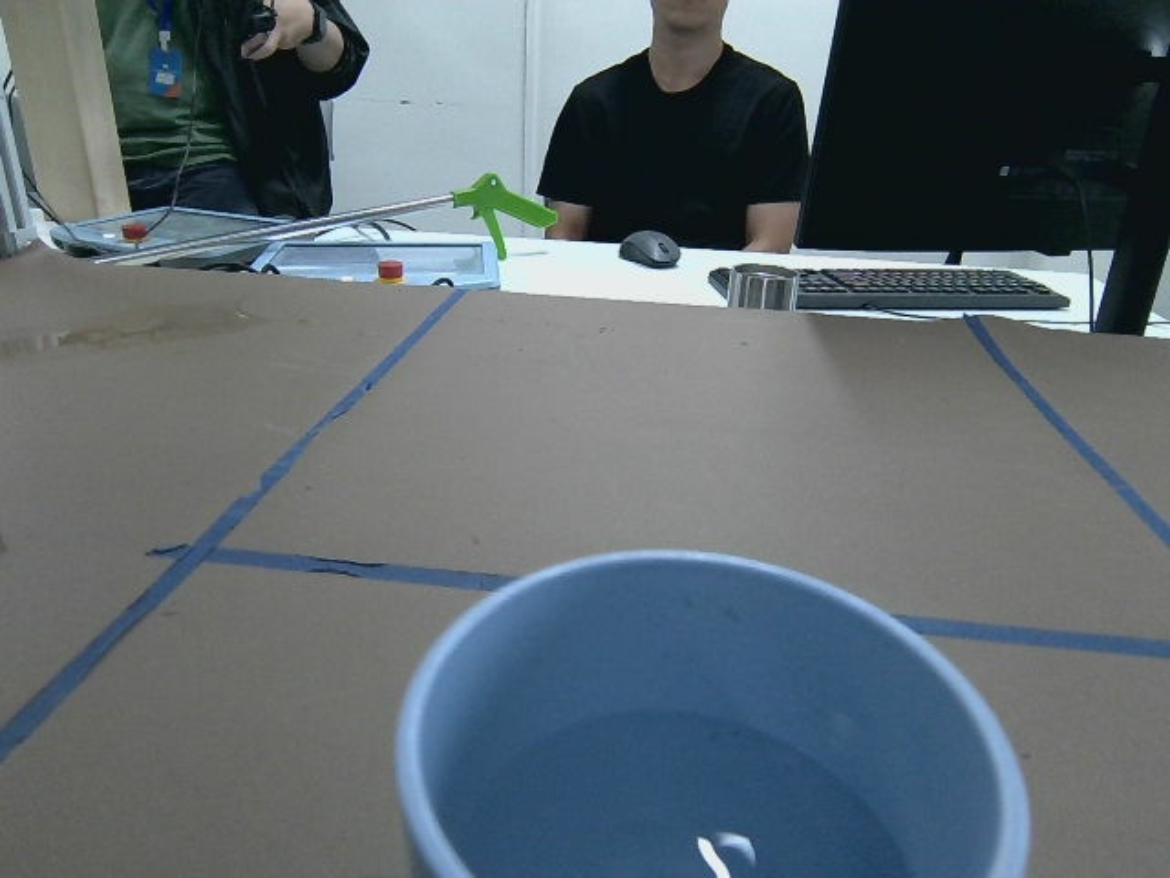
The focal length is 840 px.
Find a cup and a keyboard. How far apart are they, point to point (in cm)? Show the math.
Cup: pixel (704, 723), depth ≈ 15.2 cm
Keyboard: pixel (894, 286), depth ≈ 109.7 cm
Difference across the image ≈ 45.1 cm
Depth difference = 109.7 − 15.2 = 94.5 cm
Straight-line distance = √(difference across the image² + depth difference²) = √(45.1² + 94.5²) = 104.7 cm
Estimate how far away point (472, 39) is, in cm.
234.5
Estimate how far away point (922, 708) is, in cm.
12.1
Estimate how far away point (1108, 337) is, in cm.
63.7
